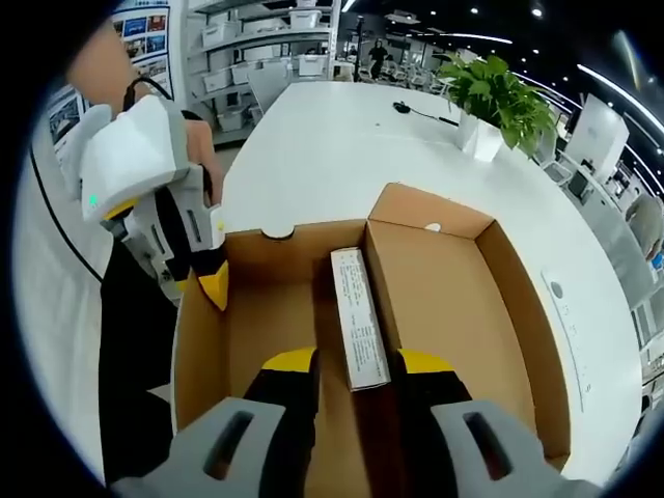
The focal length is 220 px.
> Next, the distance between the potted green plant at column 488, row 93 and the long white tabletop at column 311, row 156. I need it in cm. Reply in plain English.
Best guess: 45.9 cm.
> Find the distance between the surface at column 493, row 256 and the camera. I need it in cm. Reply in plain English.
Roughly 21.5 cm from the viewpoint.
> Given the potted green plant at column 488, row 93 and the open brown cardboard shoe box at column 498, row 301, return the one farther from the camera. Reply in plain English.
I think the potted green plant.
